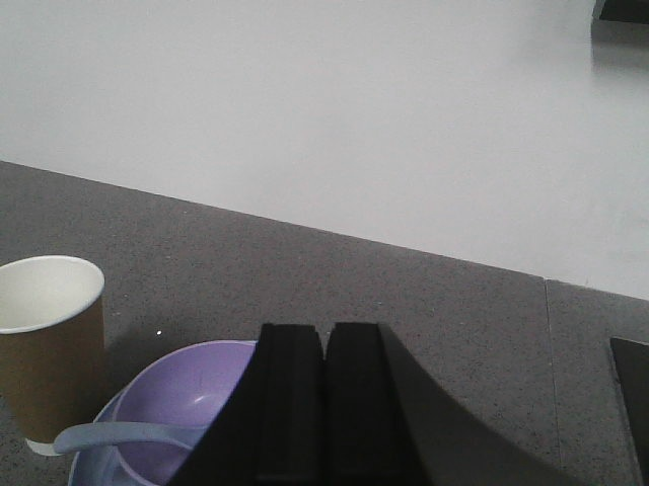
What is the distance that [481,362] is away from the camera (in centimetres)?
49.8

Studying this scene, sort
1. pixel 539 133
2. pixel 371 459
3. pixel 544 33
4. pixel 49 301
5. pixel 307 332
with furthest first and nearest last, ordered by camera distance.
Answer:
pixel 539 133 → pixel 544 33 → pixel 49 301 → pixel 307 332 → pixel 371 459

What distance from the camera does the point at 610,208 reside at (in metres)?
0.586

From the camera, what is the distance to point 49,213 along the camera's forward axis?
0.722 m

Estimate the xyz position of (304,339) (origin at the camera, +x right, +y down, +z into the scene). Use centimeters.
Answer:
(-0.4, 2.3, 10.2)

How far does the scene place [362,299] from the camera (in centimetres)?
58.1

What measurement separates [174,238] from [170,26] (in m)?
0.284

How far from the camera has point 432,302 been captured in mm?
583

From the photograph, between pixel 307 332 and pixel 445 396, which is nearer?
pixel 445 396

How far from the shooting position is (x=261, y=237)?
69.7 centimetres

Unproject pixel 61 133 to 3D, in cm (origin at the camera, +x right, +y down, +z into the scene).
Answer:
(-42.6, -15.1, 81.7)

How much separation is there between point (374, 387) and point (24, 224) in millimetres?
733

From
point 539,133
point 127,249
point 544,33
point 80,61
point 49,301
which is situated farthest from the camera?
point 80,61

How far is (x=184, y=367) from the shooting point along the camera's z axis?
399 millimetres

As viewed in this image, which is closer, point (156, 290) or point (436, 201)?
point (156, 290)

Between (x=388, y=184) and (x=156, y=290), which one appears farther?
(x=388, y=184)

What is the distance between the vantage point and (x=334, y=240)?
70.2cm

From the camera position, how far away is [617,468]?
1.314 ft

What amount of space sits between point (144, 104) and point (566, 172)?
579mm

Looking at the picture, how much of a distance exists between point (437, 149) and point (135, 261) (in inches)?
15.74

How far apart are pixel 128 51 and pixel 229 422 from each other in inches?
29.20

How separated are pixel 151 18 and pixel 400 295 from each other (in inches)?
19.37

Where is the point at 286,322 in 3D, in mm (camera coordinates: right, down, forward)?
(-41, 102, 533)
